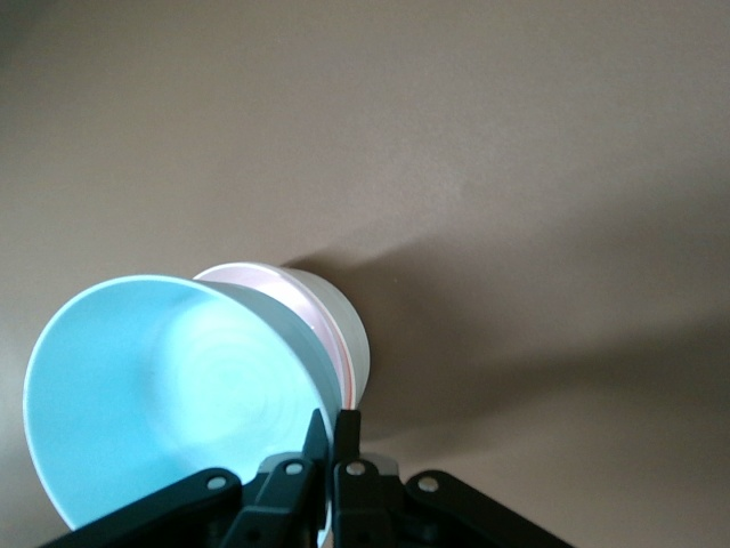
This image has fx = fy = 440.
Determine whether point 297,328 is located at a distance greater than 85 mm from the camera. Yes.
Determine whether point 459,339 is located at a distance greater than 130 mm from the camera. Yes.
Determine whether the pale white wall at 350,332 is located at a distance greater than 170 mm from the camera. Yes.
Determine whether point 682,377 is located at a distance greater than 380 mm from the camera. No.
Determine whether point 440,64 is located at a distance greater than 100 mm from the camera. Yes.
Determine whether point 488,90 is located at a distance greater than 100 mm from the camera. Yes.
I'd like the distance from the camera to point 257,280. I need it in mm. Roughly 230 mm.
